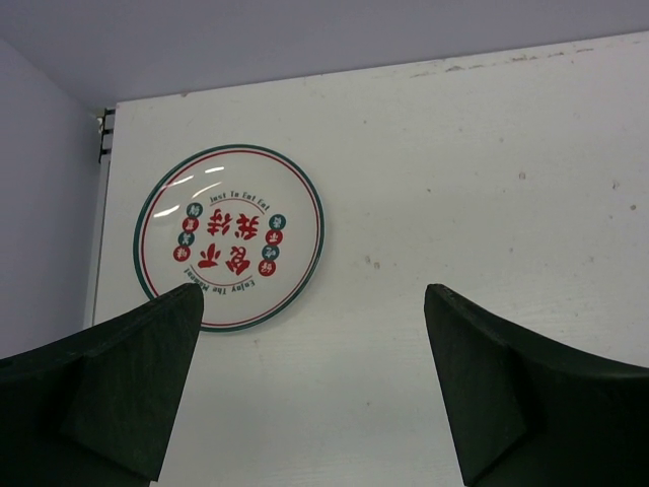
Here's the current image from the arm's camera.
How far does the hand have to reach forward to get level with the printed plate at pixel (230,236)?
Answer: 191 millimeters forward.
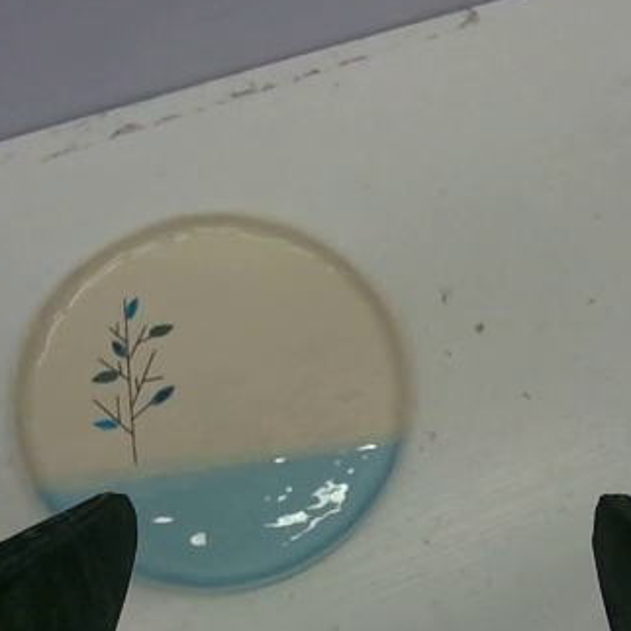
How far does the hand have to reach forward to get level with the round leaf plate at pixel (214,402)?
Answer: 187 millimeters forward.
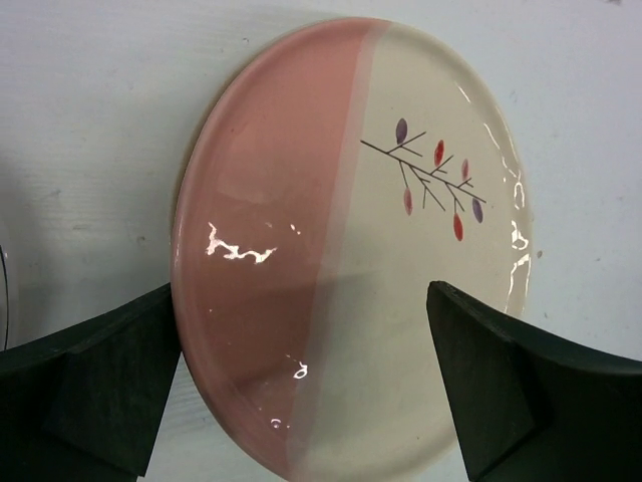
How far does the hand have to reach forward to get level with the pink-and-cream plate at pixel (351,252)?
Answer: 27 millimeters forward.
